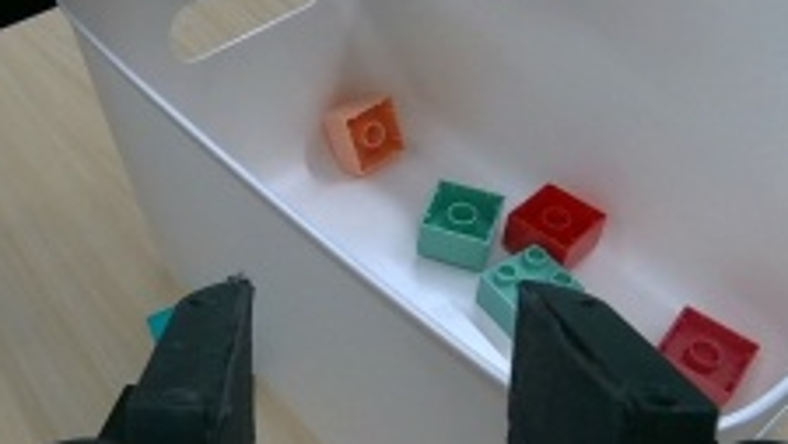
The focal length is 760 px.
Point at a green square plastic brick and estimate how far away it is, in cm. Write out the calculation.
Location: (460, 222)
Edges: (424, 214), (491, 234)
Span in pixels = √((491 - 424)² + (234 - 214)²) = 70 px
Actual span ≈ 3.2 cm
Depth = focal length × actual span / span in pixels = 760 × 3.2 / 70 = 34.7 cm
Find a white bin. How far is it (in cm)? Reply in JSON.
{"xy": [786, 124], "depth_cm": 26.0}
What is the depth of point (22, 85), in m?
0.48
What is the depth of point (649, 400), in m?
0.07
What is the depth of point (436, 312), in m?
0.34
